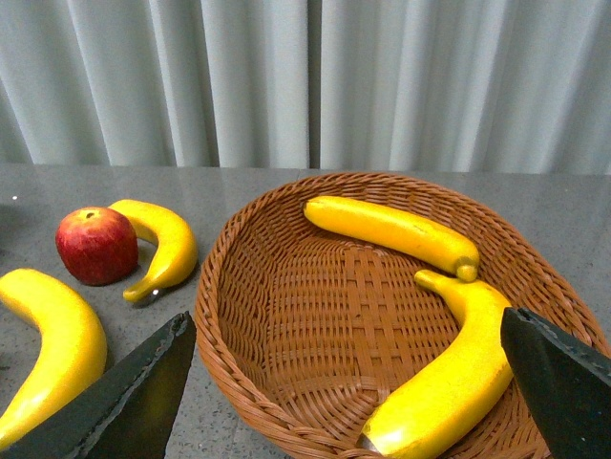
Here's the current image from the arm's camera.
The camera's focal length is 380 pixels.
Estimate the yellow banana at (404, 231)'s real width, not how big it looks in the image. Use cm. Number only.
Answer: 3.9
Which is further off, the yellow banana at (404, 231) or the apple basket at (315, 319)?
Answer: yellow banana
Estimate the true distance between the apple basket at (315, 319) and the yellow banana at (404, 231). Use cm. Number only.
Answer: 12.5
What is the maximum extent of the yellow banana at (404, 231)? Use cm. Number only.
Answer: 17.5
